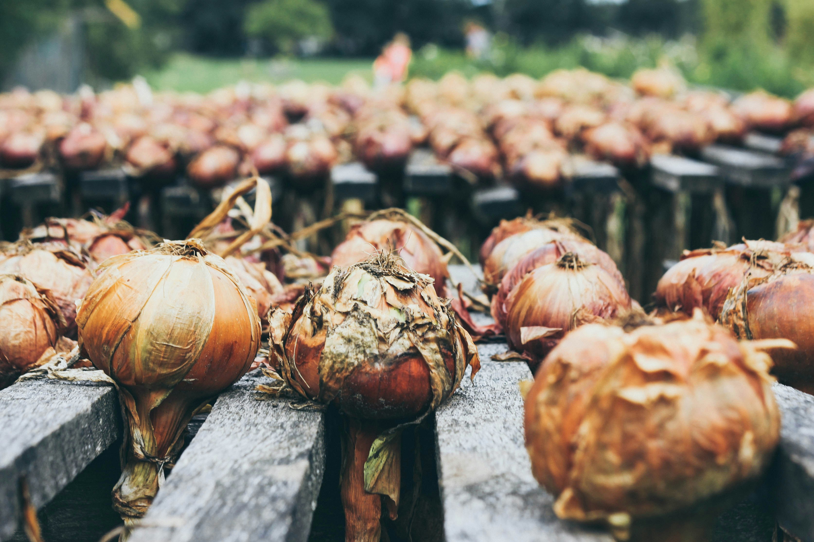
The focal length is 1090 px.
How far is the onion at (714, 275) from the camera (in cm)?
73.8
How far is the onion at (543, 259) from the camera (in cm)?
78.1
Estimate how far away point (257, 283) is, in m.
0.797
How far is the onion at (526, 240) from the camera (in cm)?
83.5
